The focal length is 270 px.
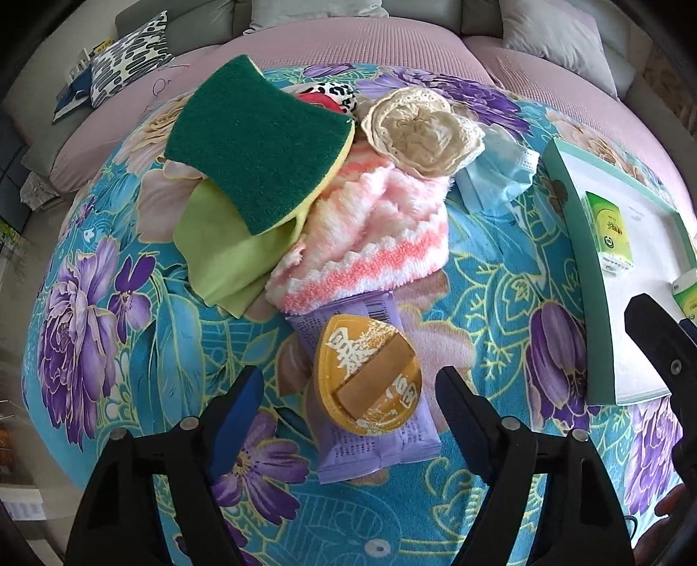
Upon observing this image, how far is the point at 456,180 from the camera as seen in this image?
0.162 m

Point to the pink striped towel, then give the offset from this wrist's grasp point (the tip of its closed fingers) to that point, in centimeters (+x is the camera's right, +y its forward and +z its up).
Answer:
[370, 235], offset (1.2, 0.5, 6.8)

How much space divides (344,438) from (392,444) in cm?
2.2

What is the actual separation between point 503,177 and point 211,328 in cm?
21.4

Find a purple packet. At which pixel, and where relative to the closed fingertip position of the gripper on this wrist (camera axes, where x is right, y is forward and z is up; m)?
(374,453), offset (0.013, -0.022, -0.036)

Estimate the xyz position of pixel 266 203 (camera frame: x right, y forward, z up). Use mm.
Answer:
(-38, 117, 45)

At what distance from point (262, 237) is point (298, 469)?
0.132 meters

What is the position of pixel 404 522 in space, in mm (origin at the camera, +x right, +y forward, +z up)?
(30, 104, -119)

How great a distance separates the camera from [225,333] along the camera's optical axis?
0.494ft

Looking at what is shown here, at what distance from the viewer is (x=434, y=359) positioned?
137 mm

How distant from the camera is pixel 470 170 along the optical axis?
152 millimetres

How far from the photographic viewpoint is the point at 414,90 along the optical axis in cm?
14.0

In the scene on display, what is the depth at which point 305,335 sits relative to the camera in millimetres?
133

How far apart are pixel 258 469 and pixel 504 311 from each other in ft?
0.559

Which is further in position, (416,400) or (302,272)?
(302,272)

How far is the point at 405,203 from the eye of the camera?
0.460 ft

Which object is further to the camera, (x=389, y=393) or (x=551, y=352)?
(x=551, y=352)

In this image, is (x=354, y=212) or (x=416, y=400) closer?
(x=416, y=400)

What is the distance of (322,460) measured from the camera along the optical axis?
10.6 cm

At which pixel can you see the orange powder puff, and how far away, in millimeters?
[367,375], 97 millimeters
